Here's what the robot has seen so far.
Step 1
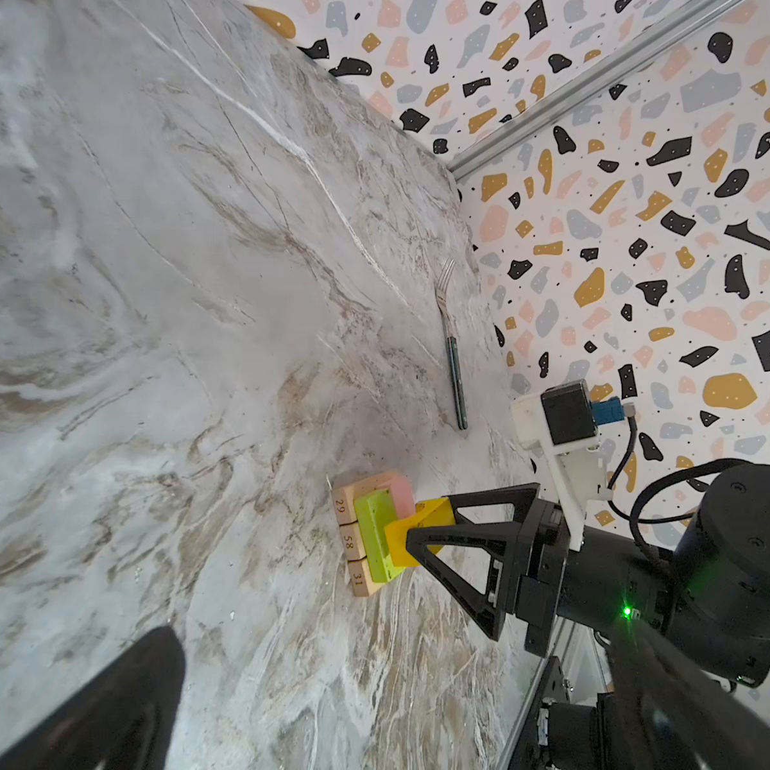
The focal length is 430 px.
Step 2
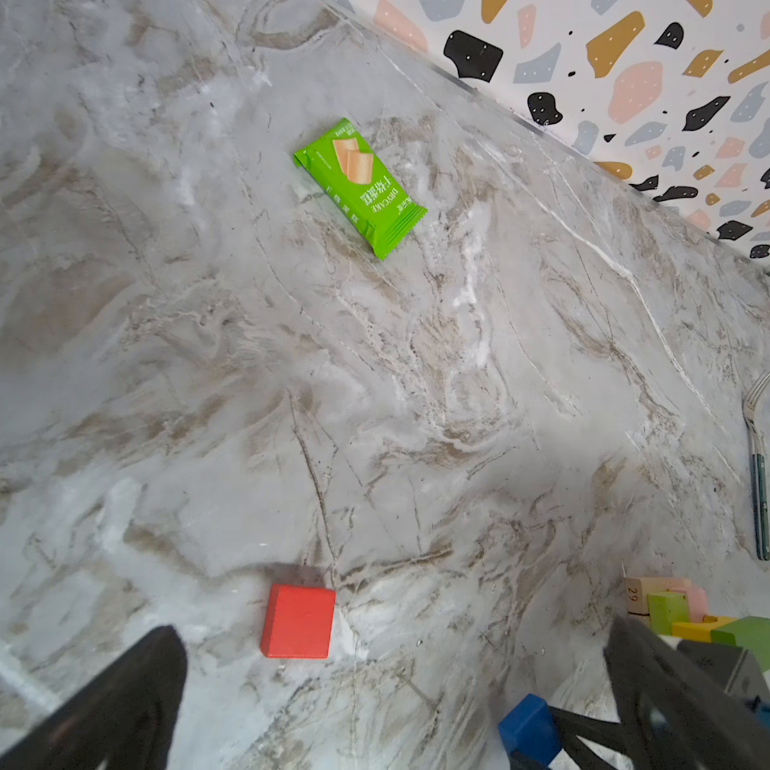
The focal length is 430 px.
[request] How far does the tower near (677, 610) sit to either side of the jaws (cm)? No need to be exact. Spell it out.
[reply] Right by twenty-two centimetres
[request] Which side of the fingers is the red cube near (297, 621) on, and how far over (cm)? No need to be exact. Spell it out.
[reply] Left by five centimetres
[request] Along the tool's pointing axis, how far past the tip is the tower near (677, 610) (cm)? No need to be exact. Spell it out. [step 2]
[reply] Seventeen centimetres
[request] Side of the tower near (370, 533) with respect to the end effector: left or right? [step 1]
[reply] Left
